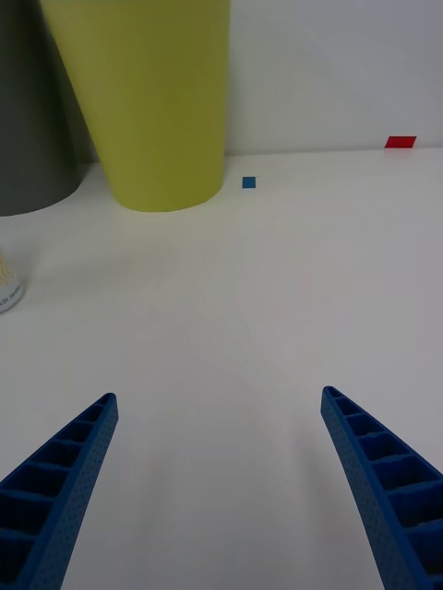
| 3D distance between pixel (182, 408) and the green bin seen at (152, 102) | 30.7 centimeters |
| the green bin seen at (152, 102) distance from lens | 37.2 centimeters |
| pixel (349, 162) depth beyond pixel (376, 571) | 37.9 centimeters |
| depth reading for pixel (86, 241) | 42.5 centimeters |
